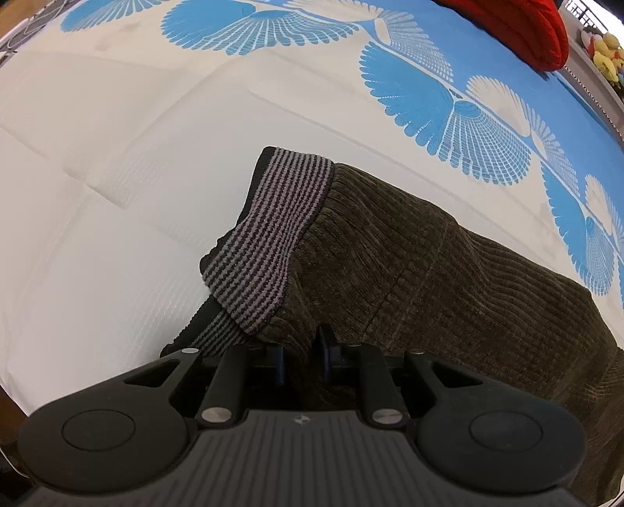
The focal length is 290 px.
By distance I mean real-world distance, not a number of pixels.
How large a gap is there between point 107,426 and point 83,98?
0.34m

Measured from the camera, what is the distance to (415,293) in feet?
0.55

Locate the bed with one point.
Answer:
[117, 194]

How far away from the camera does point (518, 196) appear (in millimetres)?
276

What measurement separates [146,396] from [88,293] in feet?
0.51

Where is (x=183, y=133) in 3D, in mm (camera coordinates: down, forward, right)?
(-111, 216, -107)

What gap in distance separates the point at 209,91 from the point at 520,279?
320 mm

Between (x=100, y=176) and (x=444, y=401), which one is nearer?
(x=444, y=401)

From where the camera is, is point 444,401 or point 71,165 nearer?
point 444,401

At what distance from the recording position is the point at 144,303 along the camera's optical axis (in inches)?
6.87

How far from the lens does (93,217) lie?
0.597 feet

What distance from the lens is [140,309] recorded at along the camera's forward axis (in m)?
0.17

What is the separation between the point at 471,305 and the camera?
0.580 feet

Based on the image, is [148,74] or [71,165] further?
[148,74]

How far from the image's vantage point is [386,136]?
0.25 meters

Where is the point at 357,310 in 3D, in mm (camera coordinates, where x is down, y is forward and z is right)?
(26, 155, 27)

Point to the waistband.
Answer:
(269, 237)

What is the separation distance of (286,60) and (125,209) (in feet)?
0.74

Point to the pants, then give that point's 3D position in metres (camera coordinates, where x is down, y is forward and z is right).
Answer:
[429,265], at (0.002, 0.168, 0.076)

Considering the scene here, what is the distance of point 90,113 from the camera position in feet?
0.68
